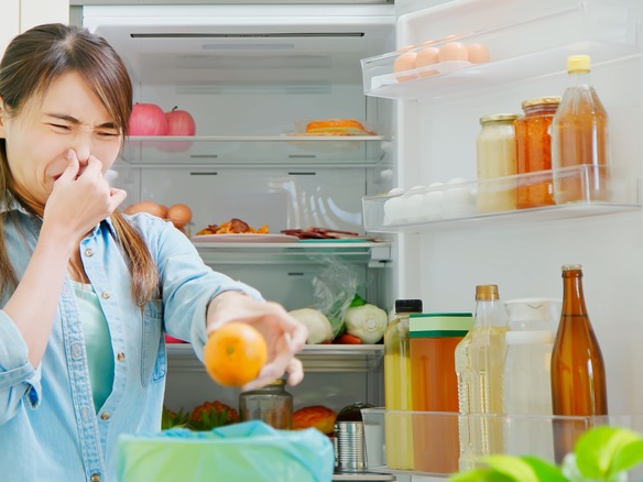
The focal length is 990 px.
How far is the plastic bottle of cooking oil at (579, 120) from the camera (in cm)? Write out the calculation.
Edge pixels: (580, 54), (579, 201)
Physical size ≈ 22.2 cm
Apparent size = √((580 - 579)² + (201 - 54)²) = 147 px
Distance = focal length × physical size / apparent size = 990 × 22.2 / 147 = 149.5 cm
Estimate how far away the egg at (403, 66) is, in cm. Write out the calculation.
Edge pixels: (404, 52), (404, 81)
Physical size ≈ 5.3 cm
Apparent size = 81 - 52 = 29 px
Distance = focal length × physical size / apparent size = 990 × 5.3 / 29 = 180.9 cm
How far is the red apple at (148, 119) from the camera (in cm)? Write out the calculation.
Edge pixels: (128, 122), (167, 122)
Physical size ≈ 9.8 cm
Apparent size = 167 - 128 = 39 px
Distance = focal length × physical size / apparent size = 990 × 9.8 / 39 = 248.8 cm
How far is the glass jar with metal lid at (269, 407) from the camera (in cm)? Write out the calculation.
Edge pixels: (238, 404), (293, 404)
Physical size ≈ 13.7 cm
Apparent size = 293 - 238 = 55 px
Distance = focal length × physical size / apparent size = 990 × 13.7 / 55 = 246.6 cm
